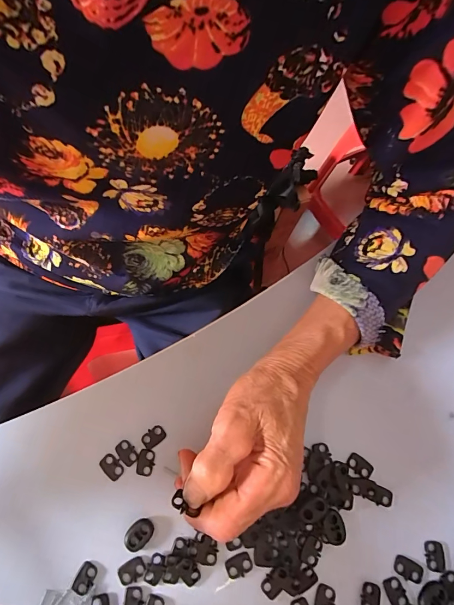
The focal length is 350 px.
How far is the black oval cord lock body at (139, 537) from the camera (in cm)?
24.3
